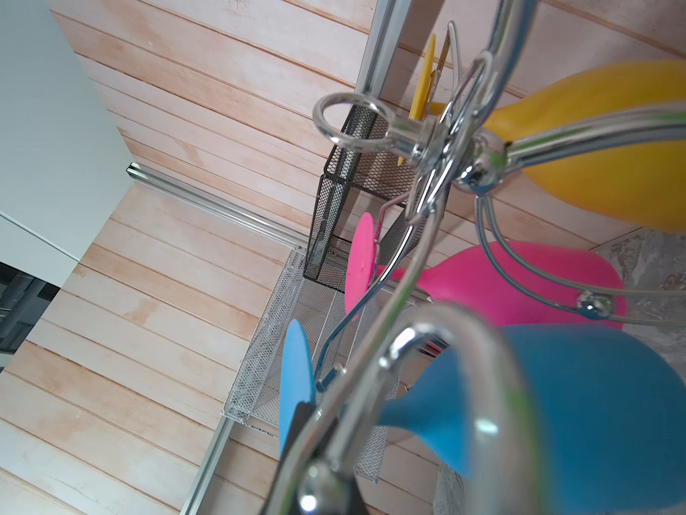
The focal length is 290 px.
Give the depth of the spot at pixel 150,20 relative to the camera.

39.6 centimeters

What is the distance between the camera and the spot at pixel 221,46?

39.6 centimeters

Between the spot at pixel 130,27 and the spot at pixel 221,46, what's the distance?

16.7 centimeters

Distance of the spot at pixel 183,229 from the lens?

73.0 centimeters

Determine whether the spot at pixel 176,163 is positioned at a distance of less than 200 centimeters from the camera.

yes

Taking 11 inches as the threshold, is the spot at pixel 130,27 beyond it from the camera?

yes

